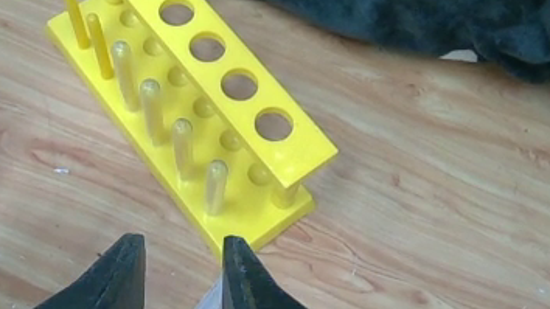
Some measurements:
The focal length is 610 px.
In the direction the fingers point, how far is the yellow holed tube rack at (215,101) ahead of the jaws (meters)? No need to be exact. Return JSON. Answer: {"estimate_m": 0.17}
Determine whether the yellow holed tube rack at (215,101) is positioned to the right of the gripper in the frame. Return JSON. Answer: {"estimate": true}
